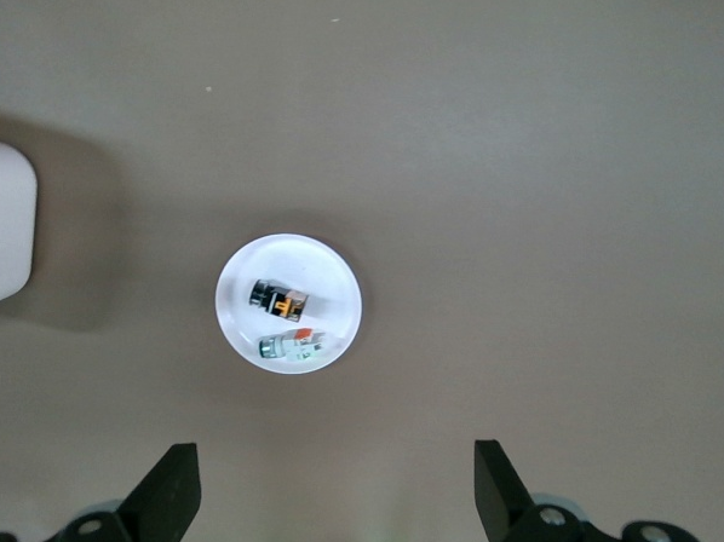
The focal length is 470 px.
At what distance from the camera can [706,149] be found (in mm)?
541

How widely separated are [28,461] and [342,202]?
60.0 centimetres

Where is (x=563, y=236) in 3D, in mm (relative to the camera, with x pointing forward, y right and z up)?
(572, 248, 42)

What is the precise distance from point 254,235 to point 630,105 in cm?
47.2

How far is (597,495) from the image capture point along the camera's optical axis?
0.64 m

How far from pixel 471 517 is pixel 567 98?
0.57 metres

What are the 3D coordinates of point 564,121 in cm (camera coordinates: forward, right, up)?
(54.5, 23.7, 17.5)

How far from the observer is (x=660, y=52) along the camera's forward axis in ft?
1.72

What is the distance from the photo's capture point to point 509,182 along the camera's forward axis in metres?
0.56

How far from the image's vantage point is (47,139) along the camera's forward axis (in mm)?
582

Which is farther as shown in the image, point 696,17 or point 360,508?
point 360,508

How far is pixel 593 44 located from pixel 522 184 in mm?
171

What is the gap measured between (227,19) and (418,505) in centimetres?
67.9

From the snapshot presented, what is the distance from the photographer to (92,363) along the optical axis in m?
0.64

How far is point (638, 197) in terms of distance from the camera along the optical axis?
557 millimetres

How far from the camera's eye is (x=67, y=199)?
23.47 inches

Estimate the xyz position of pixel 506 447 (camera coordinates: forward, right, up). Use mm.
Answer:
(636, 199, -243)

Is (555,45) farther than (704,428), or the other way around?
(704,428)

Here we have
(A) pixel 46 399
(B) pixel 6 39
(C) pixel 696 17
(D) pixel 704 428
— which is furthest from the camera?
(A) pixel 46 399

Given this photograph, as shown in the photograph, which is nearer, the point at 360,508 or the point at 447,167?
the point at 447,167

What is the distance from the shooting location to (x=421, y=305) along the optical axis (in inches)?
23.63

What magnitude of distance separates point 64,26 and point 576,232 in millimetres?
657

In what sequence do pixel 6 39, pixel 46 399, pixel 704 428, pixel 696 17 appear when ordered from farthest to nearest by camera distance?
pixel 46 399
pixel 704 428
pixel 6 39
pixel 696 17
